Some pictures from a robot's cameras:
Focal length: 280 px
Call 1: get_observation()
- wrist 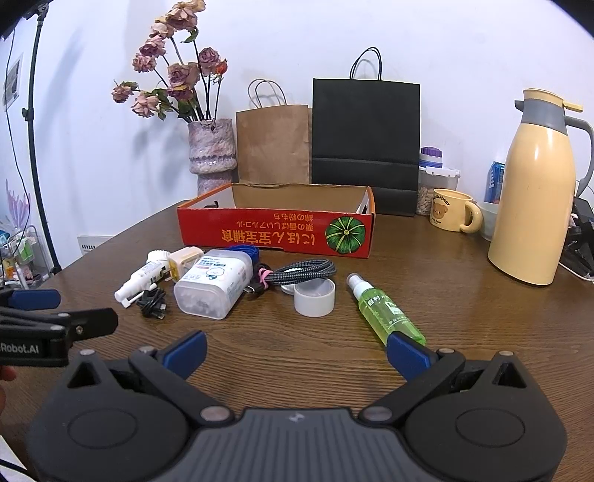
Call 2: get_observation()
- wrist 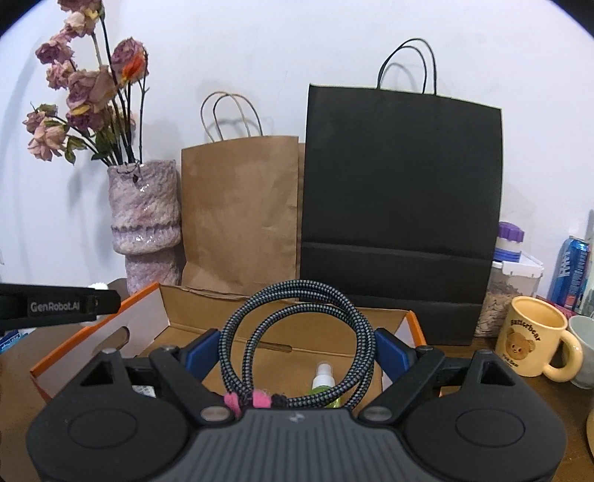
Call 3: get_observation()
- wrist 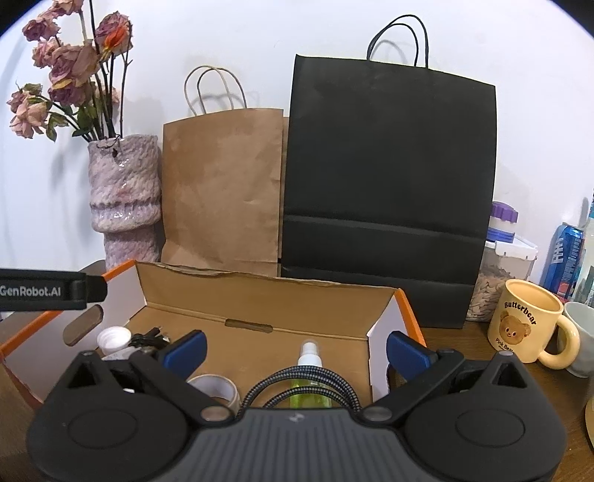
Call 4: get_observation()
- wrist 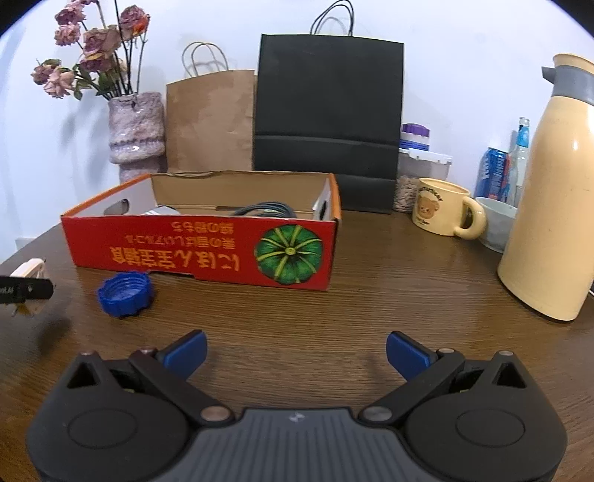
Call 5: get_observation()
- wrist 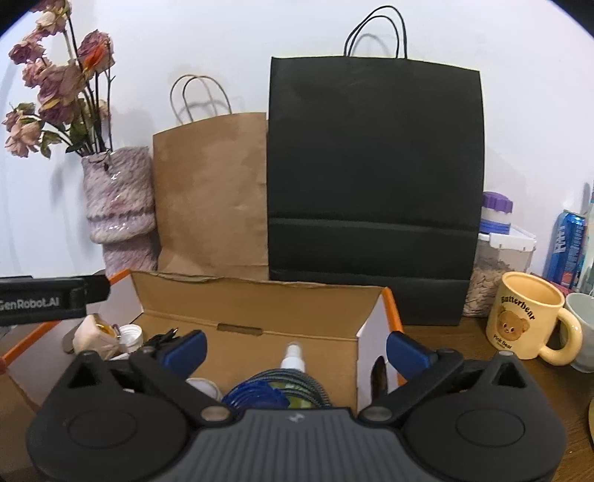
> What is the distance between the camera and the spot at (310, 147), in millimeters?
284 millimetres.
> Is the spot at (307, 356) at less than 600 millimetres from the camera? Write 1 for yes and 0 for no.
1
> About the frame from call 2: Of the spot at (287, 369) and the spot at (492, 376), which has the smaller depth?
The spot at (492, 376).
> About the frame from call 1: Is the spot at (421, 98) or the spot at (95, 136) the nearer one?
The spot at (421, 98).
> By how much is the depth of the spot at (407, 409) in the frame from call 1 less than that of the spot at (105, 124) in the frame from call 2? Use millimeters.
230 millimetres.
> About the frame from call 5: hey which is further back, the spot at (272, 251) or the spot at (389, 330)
The spot at (272, 251).
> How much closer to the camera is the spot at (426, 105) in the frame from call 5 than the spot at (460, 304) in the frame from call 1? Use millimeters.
57 millimetres.
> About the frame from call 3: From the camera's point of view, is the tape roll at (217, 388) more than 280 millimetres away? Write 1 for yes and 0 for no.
0
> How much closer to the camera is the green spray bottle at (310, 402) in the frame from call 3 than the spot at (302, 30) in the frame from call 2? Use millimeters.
146 millimetres.
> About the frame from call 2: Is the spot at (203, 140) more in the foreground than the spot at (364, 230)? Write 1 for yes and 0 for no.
0
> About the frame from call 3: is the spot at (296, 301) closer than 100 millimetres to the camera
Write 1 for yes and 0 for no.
0
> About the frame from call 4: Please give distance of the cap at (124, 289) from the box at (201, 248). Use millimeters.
85 millimetres.
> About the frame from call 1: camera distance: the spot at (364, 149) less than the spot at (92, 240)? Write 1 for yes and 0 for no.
1
